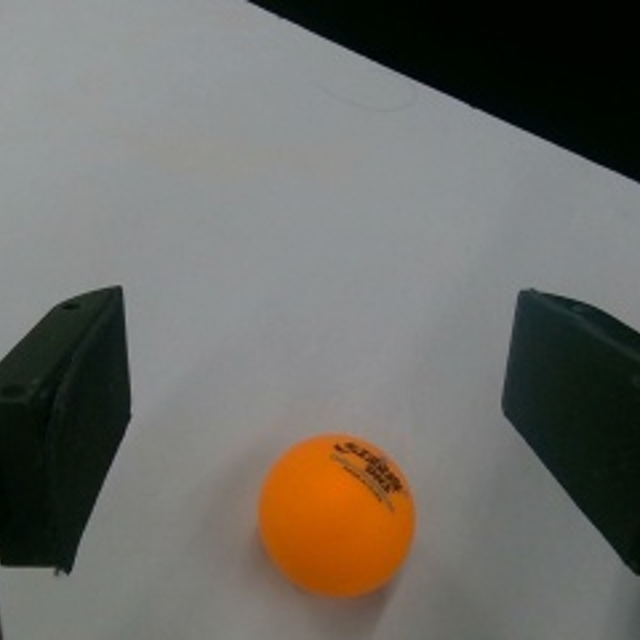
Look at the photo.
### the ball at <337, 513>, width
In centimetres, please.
Just about 3.8 cm.

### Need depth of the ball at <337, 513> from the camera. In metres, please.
Its depth is about 0.133 m.

